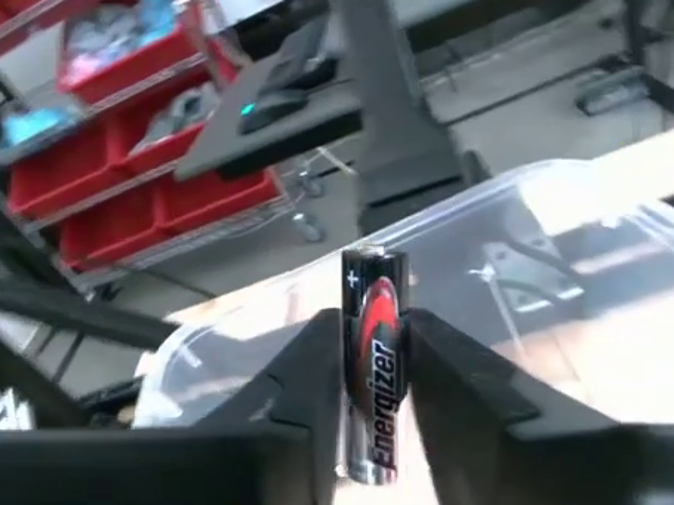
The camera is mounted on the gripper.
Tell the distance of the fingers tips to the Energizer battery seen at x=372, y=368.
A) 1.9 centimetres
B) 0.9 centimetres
A)
